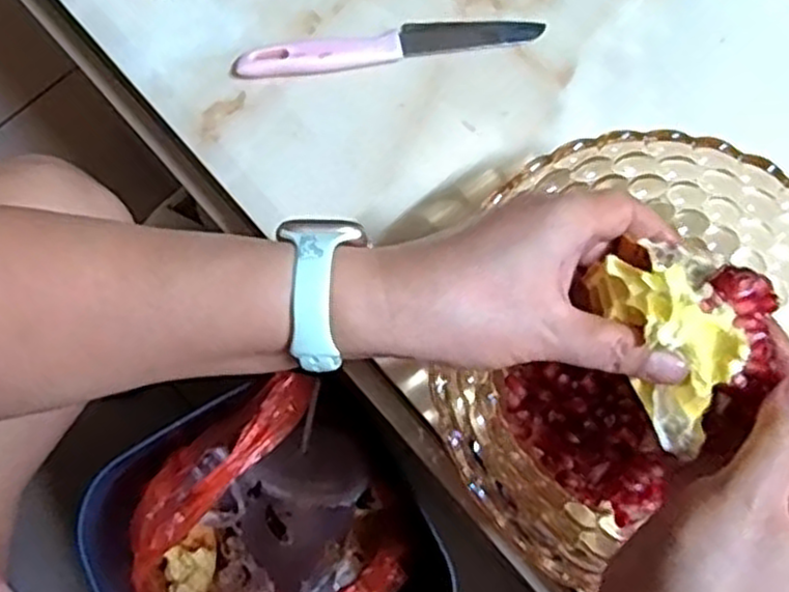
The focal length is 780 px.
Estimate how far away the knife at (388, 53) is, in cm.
49.2
